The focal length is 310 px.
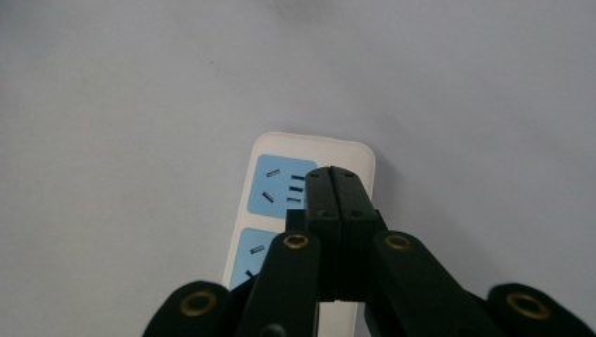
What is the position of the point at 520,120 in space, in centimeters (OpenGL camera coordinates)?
(14.0, 3.0, -19.0)

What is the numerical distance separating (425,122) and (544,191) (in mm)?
78

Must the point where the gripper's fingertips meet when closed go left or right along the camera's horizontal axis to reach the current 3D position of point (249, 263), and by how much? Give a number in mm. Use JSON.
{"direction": "left", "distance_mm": 34}

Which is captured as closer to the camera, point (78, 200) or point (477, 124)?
point (477, 124)

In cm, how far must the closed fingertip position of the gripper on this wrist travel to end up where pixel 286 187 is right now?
5.8

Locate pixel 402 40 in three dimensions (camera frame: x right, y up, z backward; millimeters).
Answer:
(74, 91, -215)

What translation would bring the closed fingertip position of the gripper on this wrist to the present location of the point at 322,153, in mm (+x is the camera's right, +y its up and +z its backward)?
(5, 15, -59)

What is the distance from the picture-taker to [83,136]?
9.03 inches

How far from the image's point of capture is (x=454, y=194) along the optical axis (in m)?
0.184

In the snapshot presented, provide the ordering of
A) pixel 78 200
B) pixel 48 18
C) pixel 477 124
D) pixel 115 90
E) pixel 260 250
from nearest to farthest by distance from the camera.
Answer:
pixel 260 250 → pixel 477 124 → pixel 78 200 → pixel 115 90 → pixel 48 18

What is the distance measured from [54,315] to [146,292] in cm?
6.5

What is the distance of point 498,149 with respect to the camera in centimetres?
18.7

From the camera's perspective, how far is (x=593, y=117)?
18.3 cm

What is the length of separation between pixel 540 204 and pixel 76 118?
32.3 cm

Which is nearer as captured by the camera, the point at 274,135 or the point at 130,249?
the point at 274,135

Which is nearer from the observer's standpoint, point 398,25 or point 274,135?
point 274,135

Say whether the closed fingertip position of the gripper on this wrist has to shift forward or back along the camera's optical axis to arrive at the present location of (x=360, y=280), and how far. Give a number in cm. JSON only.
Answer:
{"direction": "back", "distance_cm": 4.0}

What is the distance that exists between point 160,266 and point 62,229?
0.265 ft

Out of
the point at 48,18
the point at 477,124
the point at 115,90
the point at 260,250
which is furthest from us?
the point at 48,18

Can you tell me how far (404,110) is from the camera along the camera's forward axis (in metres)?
0.202

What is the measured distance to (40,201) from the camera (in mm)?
220

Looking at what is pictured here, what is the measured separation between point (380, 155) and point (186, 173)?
131mm

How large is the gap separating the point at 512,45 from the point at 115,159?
0.286m

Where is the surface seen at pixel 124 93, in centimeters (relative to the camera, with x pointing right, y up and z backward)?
(-13.4, 5.8, -23.5)

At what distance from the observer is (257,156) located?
0.575 ft

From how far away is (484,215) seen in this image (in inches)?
7.05

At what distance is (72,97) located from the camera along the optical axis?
9.47 inches
